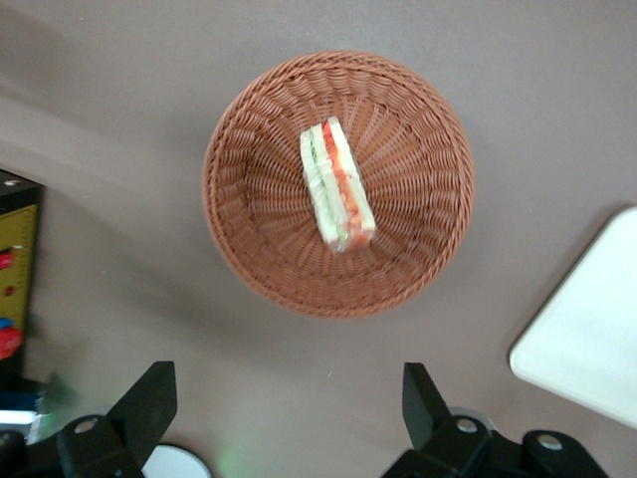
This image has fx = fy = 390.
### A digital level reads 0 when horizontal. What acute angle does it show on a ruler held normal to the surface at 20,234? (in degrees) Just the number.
1

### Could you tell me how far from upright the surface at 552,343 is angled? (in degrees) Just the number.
89

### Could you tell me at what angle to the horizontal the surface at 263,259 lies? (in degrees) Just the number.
57

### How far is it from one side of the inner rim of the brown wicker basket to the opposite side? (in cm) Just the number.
27.3

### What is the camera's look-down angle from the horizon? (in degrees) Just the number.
70

